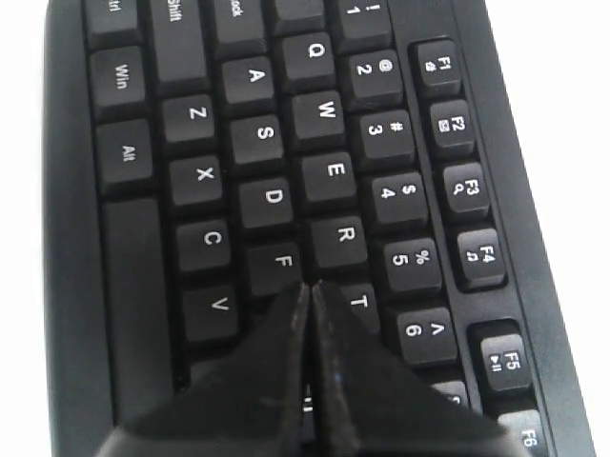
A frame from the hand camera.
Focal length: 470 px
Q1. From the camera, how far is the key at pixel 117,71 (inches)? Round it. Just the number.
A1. 6

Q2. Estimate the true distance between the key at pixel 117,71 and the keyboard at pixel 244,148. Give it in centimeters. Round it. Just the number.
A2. 5

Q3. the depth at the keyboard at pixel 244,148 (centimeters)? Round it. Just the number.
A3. 14

